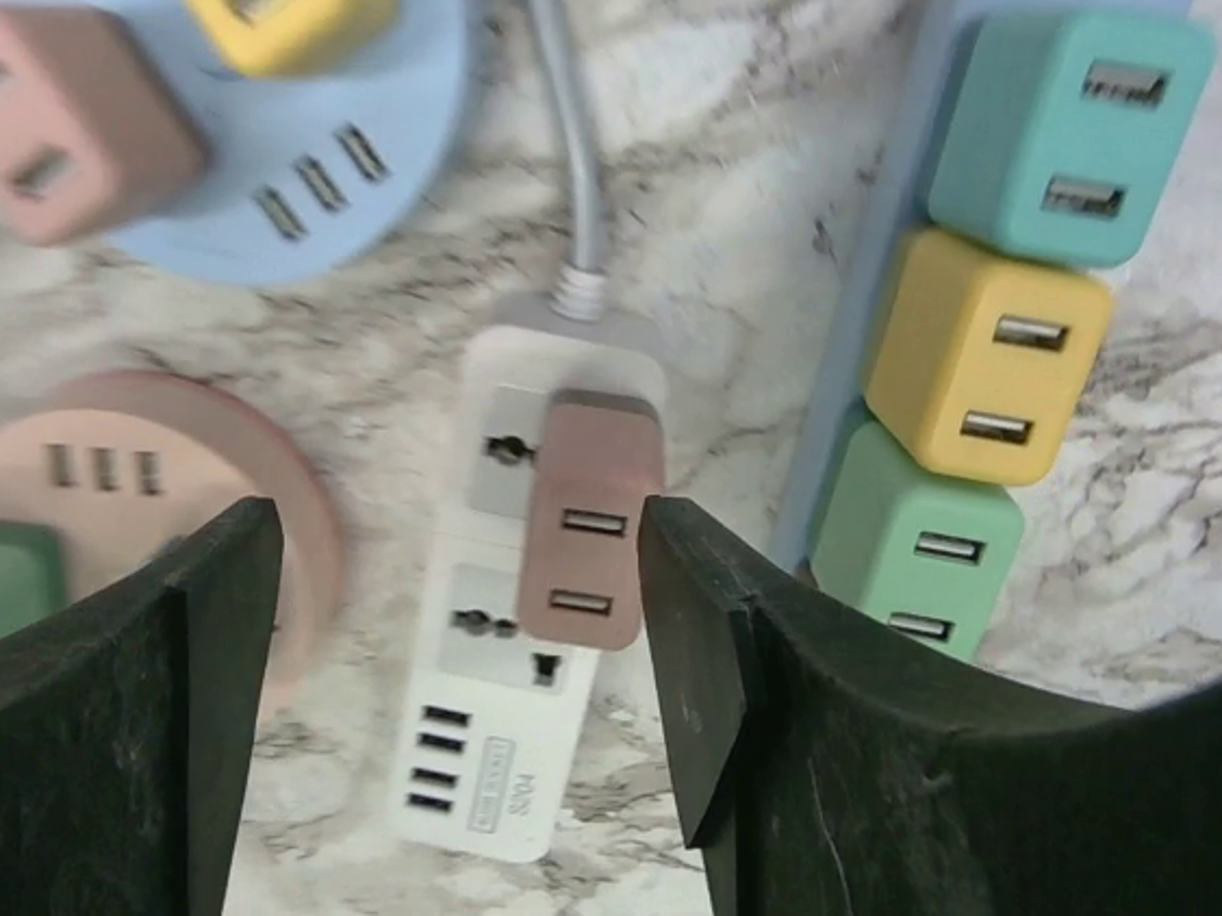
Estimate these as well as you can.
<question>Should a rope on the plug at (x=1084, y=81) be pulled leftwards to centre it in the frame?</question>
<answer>yes</answer>
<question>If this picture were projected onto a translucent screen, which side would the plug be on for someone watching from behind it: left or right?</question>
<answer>left</answer>
